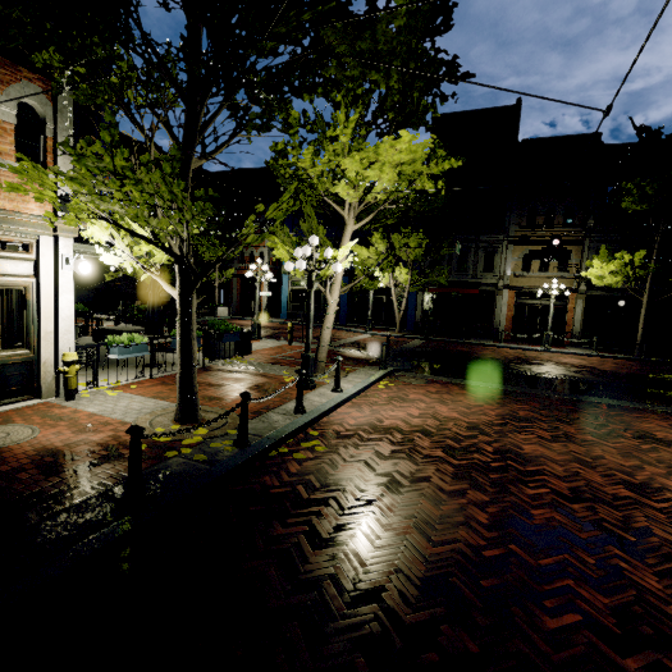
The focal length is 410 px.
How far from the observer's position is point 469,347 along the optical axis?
2200 centimetres

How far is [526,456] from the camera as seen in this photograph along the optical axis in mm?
7064

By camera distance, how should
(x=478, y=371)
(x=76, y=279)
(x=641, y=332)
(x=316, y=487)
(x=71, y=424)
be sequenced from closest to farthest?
1. (x=316, y=487)
2. (x=71, y=424)
3. (x=478, y=371)
4. (x=641, y=332)
5. (x=76, y=279)

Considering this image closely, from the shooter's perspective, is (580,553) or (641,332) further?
(641,332)

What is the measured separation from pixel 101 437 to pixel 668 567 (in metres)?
7.22

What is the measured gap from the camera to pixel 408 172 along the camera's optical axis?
10.1 meters

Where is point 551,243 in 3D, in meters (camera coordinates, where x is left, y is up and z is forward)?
(-8.80, 3.79, 17.37)

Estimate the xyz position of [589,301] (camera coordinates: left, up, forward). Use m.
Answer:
(-14.91, 2.05, 25.14)

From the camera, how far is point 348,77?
960cm

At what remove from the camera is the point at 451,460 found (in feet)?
21.8

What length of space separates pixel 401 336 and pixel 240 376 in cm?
1515

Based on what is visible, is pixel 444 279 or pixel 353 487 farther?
pixel 444 279

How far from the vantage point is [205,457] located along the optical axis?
18.2ft

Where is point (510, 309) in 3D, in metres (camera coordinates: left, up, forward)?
(-10.95, 1.70, 26.60)

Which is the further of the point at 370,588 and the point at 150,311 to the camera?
the point at 150,311

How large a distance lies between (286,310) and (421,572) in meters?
29.0

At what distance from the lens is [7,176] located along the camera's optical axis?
22.0 feet

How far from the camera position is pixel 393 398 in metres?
10.2

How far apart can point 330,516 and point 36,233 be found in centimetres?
724

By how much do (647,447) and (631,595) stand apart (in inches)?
203

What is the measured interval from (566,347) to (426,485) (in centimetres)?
2134

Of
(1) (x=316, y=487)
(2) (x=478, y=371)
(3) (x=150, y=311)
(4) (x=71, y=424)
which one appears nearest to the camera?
(1) (x=316, y=487)

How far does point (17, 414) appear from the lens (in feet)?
22.6
